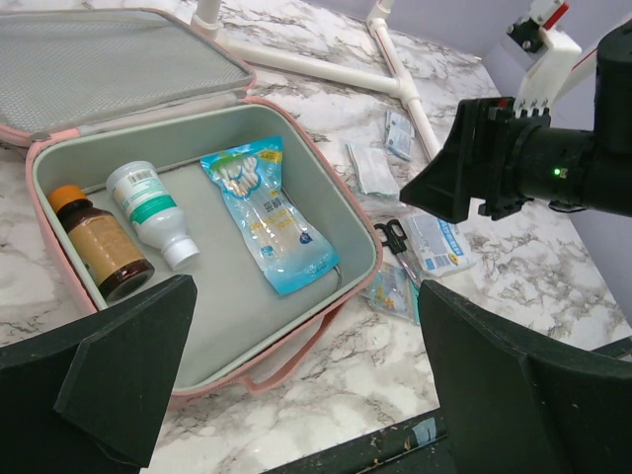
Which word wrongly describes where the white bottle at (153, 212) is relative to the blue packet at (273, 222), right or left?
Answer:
right
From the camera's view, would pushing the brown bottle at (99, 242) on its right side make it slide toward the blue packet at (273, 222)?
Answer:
no
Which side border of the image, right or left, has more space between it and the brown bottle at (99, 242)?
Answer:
right
